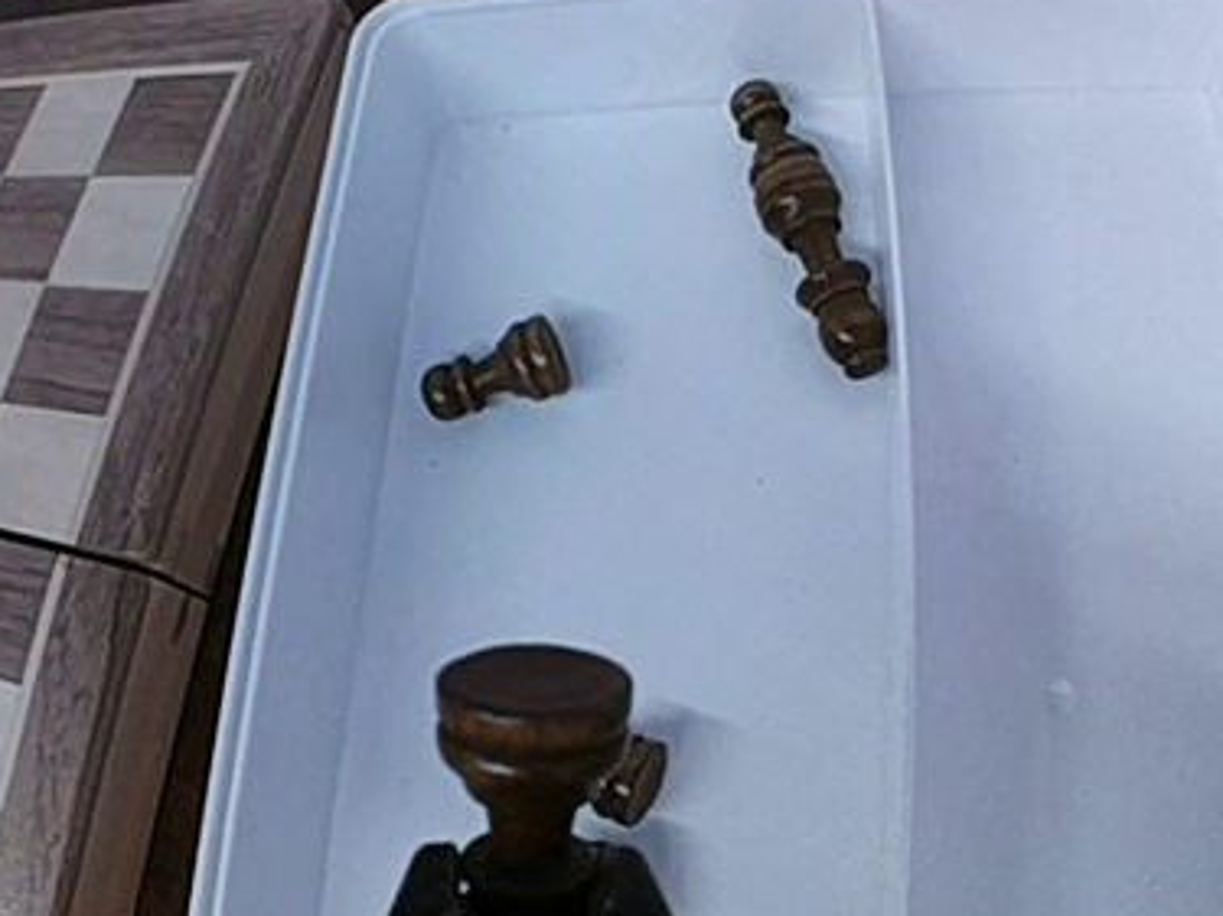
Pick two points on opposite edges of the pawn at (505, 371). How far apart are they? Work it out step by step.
Physical size ≈ 2.9 cm
Edge pixels: (424, 404), (563, 348)
Apparent size = sqrt((563 - 424)^2 + (404 - 348)^2) = 150 px
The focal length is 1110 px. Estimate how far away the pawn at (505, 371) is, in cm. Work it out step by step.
Depth = focal length * physical size / apparent size = 1110 * 2.9 / 150 = 21.5 cm
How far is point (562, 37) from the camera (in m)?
0.230
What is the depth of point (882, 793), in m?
0.166
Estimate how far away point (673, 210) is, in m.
0.229
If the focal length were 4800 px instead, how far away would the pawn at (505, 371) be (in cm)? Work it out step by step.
Depth = focal length * physical size / apparent size = 4800 * 2.9 / 150 = 92.8 cm
